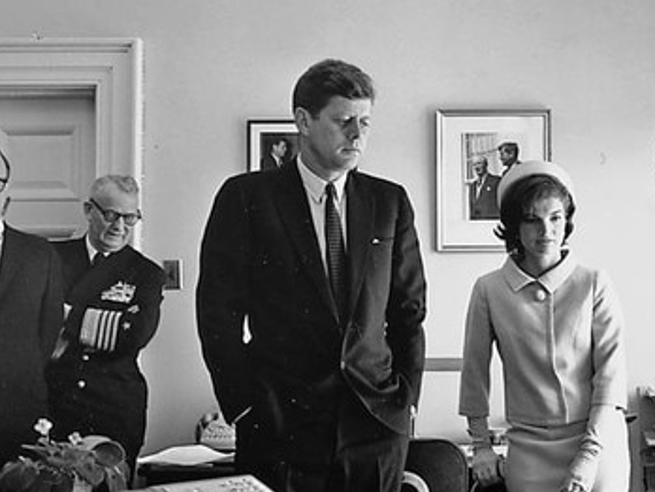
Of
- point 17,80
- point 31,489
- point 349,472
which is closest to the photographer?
point 31,489

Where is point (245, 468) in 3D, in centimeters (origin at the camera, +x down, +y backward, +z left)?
(58, -367, 22)

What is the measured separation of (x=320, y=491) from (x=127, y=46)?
1.79 meters

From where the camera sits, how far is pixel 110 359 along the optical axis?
12.7ft

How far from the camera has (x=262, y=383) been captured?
3617 mm

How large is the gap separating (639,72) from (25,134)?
2033 millimetres

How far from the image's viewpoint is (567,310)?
3.48 meters

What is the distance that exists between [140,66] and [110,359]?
1.19 m

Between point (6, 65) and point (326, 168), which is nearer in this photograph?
point (326, 168)

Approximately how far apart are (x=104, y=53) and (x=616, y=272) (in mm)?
1854

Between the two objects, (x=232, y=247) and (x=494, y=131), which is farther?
(x=494, y=131)

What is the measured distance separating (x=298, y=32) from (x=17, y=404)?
6.14 feet

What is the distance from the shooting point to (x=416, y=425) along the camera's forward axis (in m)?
4.65

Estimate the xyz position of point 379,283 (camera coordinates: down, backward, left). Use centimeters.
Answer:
(10, -367, -14)

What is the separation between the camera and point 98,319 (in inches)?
149

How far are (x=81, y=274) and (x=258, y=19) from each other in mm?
1362

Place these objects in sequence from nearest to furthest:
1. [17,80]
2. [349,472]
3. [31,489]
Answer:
[31,489] → [349,472] → [17,80]

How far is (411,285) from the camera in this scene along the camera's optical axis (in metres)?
3.71

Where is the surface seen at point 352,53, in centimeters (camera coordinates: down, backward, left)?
(-65, -470, -9)

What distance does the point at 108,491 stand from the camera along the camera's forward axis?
3224 millimetres

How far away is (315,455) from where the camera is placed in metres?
3.58

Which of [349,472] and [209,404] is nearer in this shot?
[349,472]

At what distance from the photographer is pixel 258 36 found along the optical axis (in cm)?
469
